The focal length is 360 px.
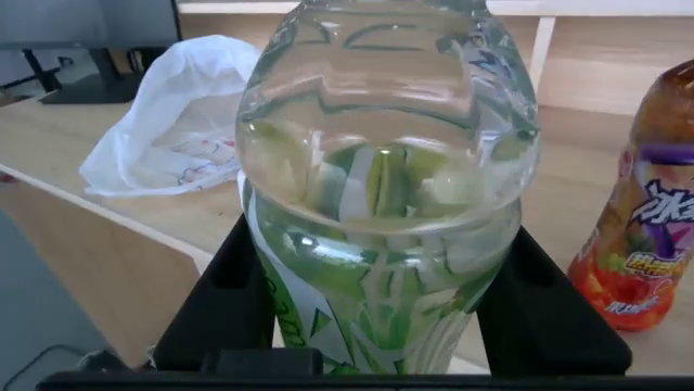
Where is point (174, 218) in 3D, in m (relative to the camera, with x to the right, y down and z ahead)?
(-0.213, 0.030, 0.442)

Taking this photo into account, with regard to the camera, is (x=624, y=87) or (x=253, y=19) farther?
(x=253, y=19)

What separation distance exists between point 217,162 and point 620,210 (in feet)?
1.599

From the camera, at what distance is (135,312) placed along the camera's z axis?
124.0cm

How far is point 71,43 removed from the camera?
832mm

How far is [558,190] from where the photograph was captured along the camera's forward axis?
1.363ft

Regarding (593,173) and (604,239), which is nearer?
(604,239)

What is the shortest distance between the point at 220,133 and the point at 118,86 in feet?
1.524

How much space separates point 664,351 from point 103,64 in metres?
1.104

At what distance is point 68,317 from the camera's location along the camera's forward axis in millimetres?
1169

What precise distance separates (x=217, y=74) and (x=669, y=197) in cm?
65.4

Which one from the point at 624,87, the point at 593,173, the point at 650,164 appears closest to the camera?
the point at 650,164

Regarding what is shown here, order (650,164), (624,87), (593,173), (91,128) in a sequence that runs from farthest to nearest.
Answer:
(91,128) > (624,87) > (593,173) > (650,164)

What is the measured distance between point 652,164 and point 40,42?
1153mm

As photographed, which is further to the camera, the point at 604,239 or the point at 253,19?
the point at 253,19

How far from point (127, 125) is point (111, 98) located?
1.228 ft

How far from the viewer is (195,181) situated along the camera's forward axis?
474 mm

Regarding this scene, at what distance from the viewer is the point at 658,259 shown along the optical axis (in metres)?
0.213

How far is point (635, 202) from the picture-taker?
0.208m

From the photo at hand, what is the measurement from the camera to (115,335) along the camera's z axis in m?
1.198

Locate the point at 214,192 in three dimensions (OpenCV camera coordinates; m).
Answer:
(-0.178, -0.003, 0.483)

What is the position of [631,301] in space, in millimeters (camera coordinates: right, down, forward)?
(192, 72, 239)

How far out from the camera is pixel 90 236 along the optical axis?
3.476 feet
